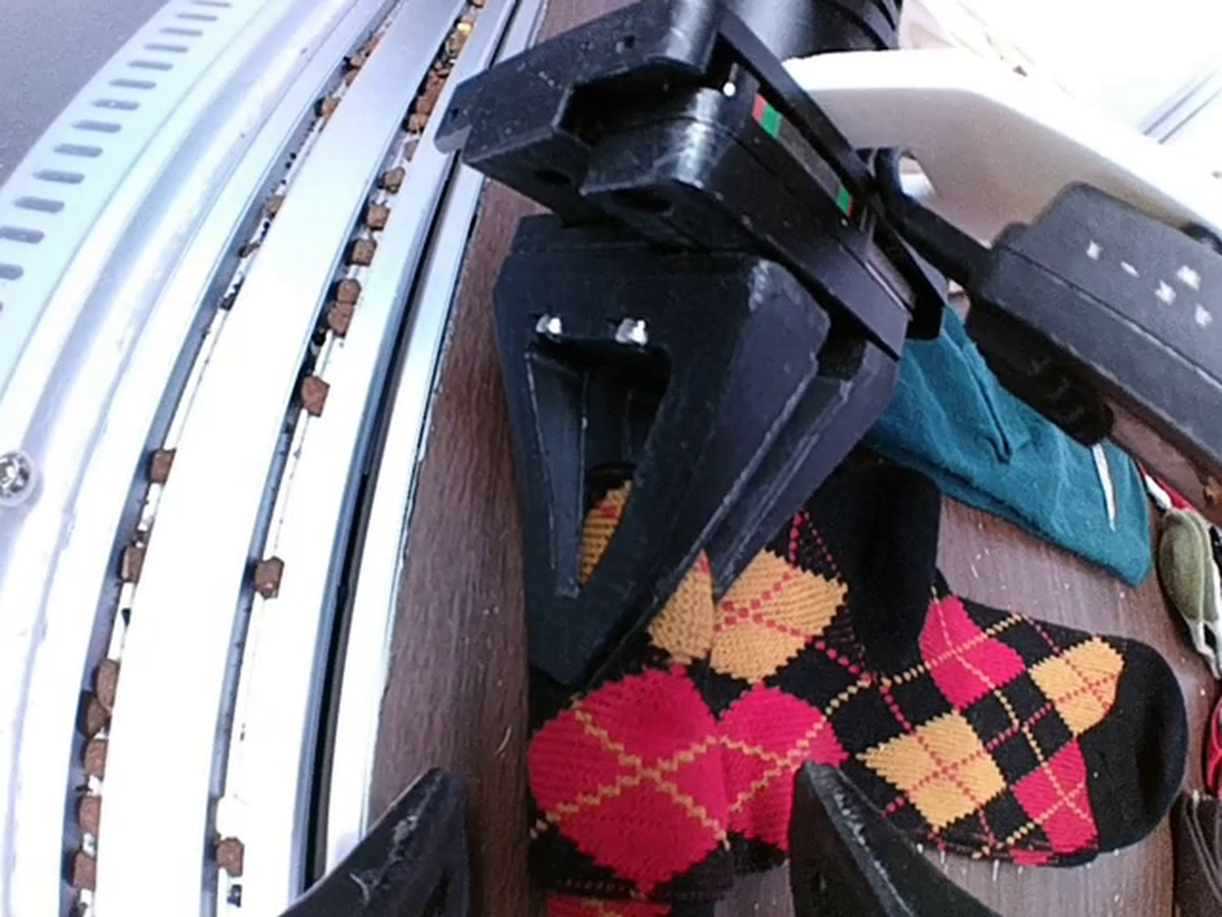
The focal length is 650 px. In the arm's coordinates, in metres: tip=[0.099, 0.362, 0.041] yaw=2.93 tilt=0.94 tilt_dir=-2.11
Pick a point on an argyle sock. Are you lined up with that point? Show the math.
Argyle sock: pixel (1012, 736)
Spot straight below the gripper: (626, 802)
Offset right in the picture ≈ 0.137 m
Offset up in the picture ≈ 0.000 m
Picture right, in the arm's axes = (cos(yaw), sin(yaw)) = (cos(2.93), sin(2.93)) = (-0.978, 0.210)
Picture up, in the arm's axes = (-sin(yaw), cos(yaw)) = (-0.210, -0.978)
Move = offset right × picture right + offset up × picture up = 0.137 × (-0.978, 0.210) + 0.000 × (-0.210, -0.978) = (-0.134, 0.029) m
Goal = tip + move = (0.099, 0.362) + (-0.134, 0.029) = (-0.035, 0.391) m
Length of the move = √((-0.134)² + 0.029²) = 0.137 m
Lined up (within 0.02 m)? 0.137 ≥ 0.02, so no
